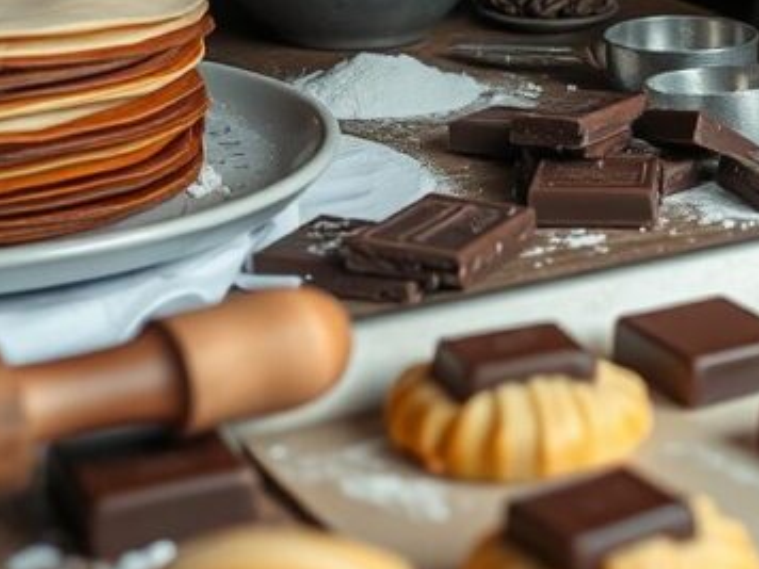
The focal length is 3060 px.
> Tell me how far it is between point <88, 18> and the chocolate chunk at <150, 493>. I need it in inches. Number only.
9.5
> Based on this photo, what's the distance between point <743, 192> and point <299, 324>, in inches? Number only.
12.2
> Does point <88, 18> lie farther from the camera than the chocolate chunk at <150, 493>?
yes
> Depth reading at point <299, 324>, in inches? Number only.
34.6
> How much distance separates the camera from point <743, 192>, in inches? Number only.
45.7
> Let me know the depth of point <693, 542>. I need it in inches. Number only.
32.2
